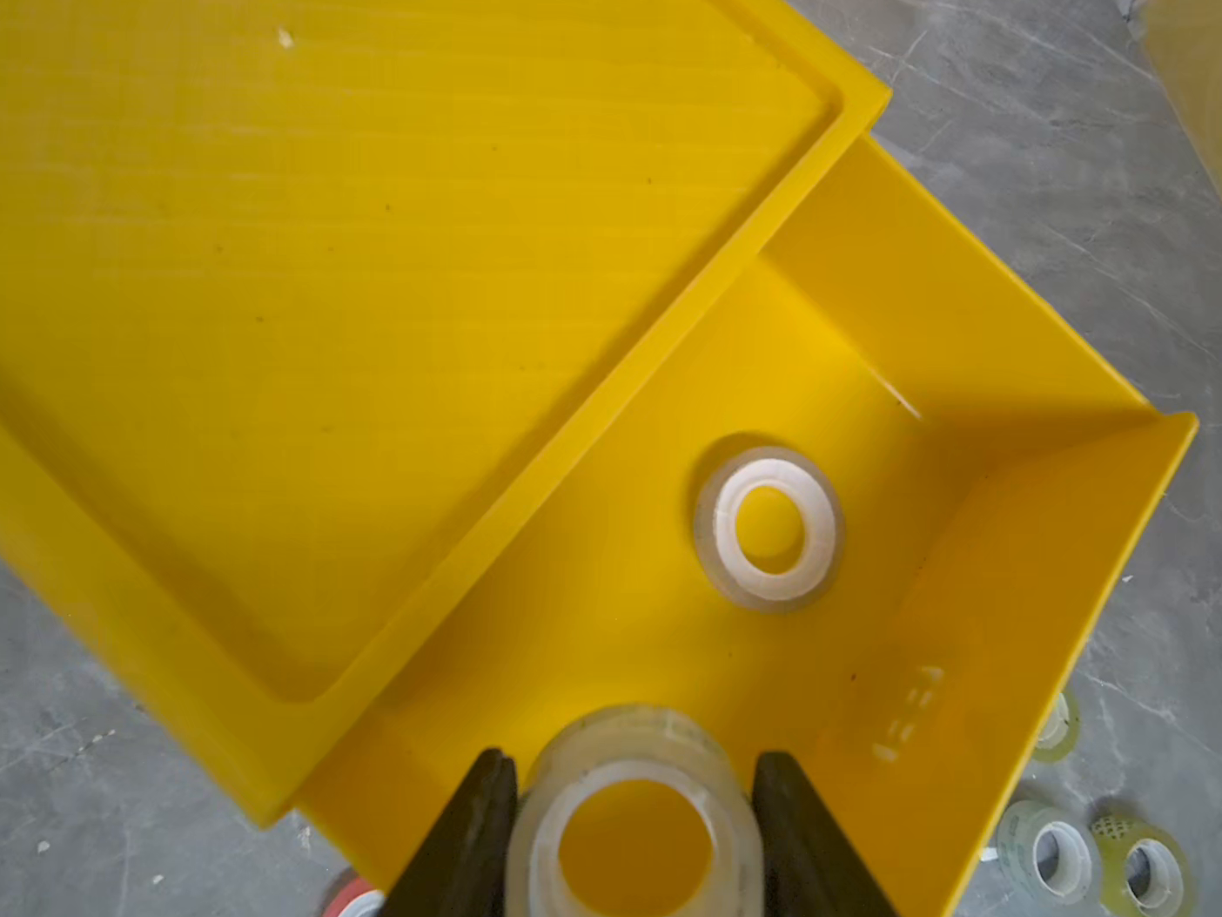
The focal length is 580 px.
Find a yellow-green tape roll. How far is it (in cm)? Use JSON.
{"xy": [1151, 886], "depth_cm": 32.3}
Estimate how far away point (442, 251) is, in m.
0.116
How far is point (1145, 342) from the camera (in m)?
0.428
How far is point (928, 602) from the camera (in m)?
0.175
